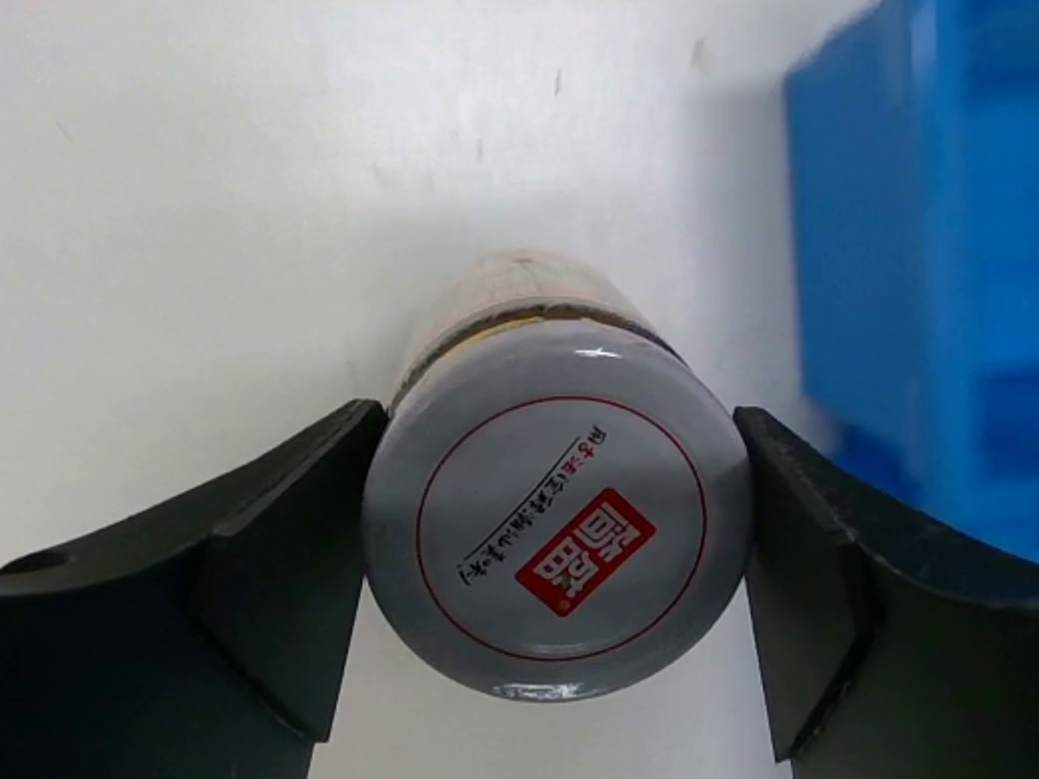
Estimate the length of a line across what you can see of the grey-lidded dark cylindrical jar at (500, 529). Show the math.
Physical size ≈ 5.9 cm
Opposite edges: (393, 626), (684, 365)
Size in pixels = √((684 − 393)² + (626 − 365)²) = 391 px
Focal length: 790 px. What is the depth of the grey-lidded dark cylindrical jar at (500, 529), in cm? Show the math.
Distance from the camera = focal length × physical size ÷ size in pixels = 790 × 5.9 ÷ 391 = 11.9 cm
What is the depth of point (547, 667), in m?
0.122
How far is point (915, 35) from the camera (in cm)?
18.9
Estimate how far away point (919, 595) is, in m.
0.064
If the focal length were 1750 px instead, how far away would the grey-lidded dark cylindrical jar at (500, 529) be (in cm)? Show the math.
Distance from the camera = focal length × physical size ÷ size in pixels = 1750 × 5.9 ÷ 391 = 26.4 cm
